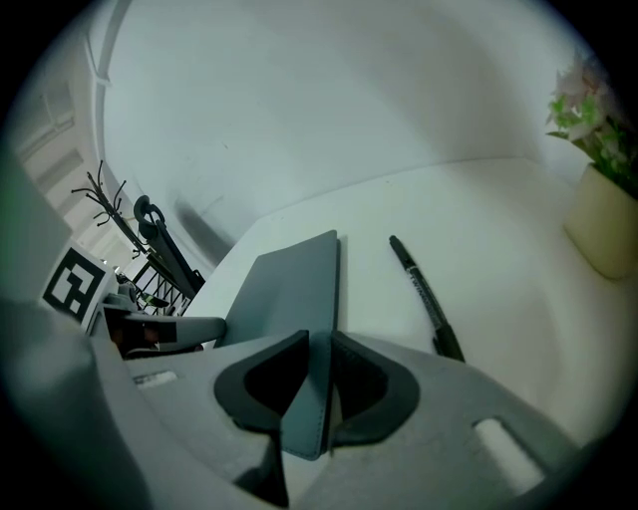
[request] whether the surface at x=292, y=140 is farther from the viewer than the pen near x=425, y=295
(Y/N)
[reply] Y
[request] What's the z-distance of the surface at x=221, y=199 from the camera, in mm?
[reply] approximately 538 millimeters
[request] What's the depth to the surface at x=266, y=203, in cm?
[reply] approximately 49.0 centimeters
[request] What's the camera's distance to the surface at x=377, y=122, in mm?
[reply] approximately 245 millimeters
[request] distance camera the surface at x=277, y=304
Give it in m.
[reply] approximately 0.157 meters
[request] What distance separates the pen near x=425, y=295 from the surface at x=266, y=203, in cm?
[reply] approximately 51.1 centimeters
